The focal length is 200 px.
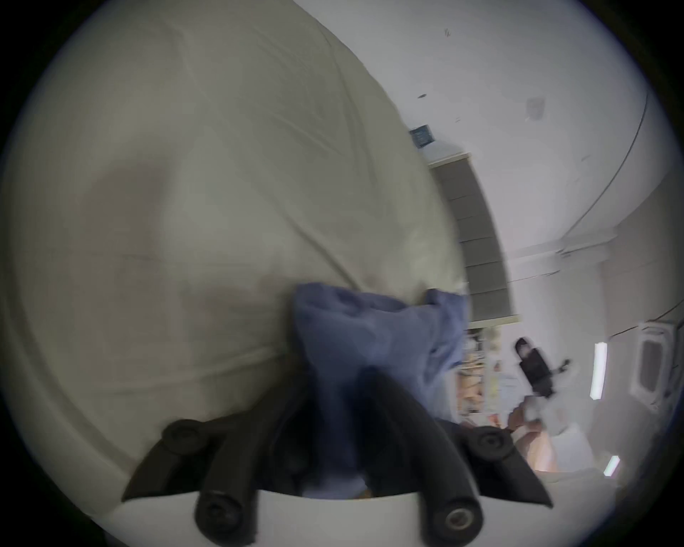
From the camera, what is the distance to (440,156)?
4.077ft

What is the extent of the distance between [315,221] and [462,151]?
1.62 metres

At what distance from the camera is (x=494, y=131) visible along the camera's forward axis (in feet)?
2.95

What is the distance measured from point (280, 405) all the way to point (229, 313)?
4.9 cm

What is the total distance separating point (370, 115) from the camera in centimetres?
34.0

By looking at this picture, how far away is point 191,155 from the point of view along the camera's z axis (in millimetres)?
75

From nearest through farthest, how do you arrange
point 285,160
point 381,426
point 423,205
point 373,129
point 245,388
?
point 381,426 < point 245,388 < point 285,160 < point 373,129 < point 423,205

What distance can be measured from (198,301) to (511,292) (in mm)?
1309

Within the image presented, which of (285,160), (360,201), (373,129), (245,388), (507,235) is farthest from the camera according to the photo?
(507,235)

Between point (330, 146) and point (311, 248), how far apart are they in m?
0.13

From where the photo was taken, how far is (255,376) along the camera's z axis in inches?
3.48

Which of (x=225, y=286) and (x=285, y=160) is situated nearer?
(x=225, y=286)

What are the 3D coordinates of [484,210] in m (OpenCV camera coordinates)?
(0.889, -0.400, 1.025)

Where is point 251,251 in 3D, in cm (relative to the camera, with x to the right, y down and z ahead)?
(-4.9, -1.2, 10.2)

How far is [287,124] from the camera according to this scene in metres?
0.14

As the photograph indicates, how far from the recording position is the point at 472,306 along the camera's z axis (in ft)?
3.30

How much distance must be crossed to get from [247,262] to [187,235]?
35mm

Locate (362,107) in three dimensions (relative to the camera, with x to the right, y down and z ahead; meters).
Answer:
(0.041, -0.341, 0.318)

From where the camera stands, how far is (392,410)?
0.06 metres

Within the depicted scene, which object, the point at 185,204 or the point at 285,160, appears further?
the point at 285,160

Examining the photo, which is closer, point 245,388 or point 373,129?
point 245,388

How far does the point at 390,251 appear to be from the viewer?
253 mm

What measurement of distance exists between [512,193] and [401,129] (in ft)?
4.86
